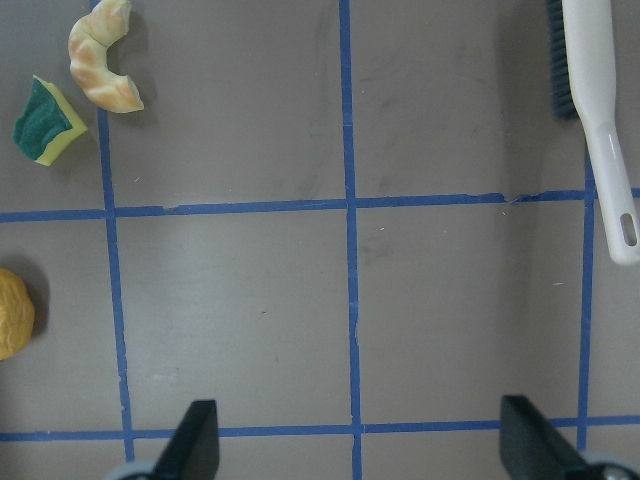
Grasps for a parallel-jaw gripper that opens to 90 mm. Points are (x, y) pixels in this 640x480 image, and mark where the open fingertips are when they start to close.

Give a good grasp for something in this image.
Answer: [[41, 167], [53, 76]]

